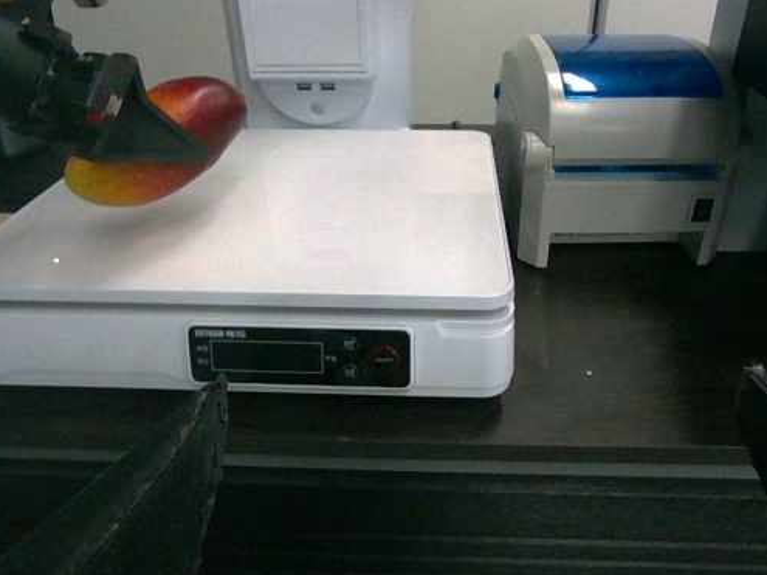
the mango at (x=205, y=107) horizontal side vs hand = left
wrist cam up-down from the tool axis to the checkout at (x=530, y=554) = 31 cm down
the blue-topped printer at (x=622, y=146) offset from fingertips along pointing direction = 39 cm
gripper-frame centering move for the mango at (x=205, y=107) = 15 cm left, 4 cm down
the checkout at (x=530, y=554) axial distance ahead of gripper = 19 cm
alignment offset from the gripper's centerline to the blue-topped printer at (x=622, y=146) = 14 cm right, 10 cm down
